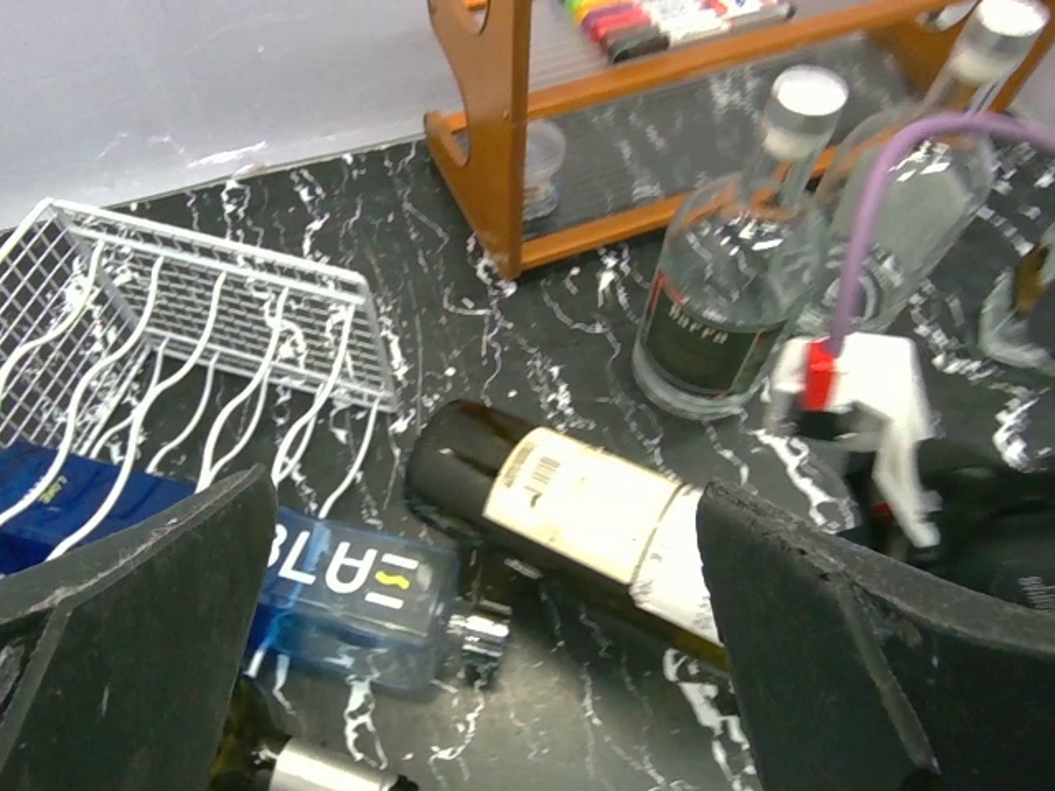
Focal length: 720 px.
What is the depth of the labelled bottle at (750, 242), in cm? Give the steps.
Real size: about 8.0 cm
Edges: (682, 208), (811, 273)
Size in pixels = sqrt((811 - 682)^2 + (273 - 208)^2) = 144 px
Distance = focal length * real size / size in pixels = 720 * 8.0 / 144 = 40.0 cm
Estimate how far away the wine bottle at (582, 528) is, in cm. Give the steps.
Real size: about 6.5 cm
Edges: (559, 577), (617, 457)
Size in pixels = sqrt((617 - 559)^2 + (577 - 457)^2) = 133 px
Distance = focal length * real size / size in pixels = 720 * 6.5 / 133 = 35.2 cm
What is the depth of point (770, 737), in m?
0.11
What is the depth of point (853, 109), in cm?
67.4
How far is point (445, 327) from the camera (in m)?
0.55
